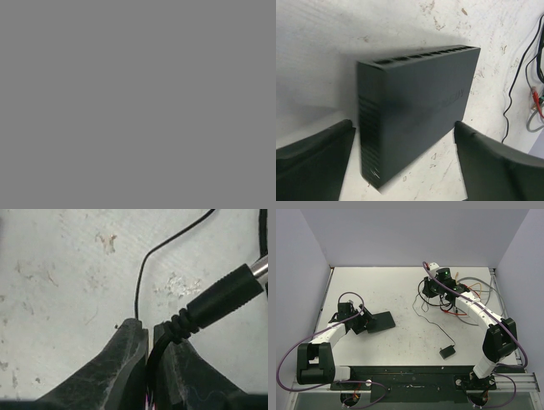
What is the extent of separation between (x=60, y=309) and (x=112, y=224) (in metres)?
0.083

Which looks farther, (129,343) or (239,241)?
(239,241)

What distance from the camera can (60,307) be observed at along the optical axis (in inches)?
13.90

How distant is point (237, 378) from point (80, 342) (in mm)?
129

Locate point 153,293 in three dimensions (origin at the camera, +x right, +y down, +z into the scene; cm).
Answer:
(1.6, -1.3, 33.7)

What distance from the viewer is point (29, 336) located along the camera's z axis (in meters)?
0.358

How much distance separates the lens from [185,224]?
333 mm

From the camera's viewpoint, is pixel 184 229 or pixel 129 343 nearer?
pixel 129 343

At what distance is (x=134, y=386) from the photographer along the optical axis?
0.104 metres

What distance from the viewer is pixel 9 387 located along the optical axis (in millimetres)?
360

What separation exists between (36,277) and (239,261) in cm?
17.0

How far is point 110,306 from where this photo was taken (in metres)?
0.344

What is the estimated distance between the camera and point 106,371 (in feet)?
0.319

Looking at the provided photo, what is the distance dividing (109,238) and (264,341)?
14.9 centimetres

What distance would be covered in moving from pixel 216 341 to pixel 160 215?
0.111 metres

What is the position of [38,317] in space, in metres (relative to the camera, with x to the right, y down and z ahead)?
(-0.079, 0.007, 0.357)

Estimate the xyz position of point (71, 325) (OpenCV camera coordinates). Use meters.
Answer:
(-0.051, 0.013, 0.351)

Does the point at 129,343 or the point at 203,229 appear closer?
the point at 129,343

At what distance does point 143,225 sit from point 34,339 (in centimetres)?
13.1

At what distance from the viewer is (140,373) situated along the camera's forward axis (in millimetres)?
113

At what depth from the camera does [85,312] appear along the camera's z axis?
0.348m
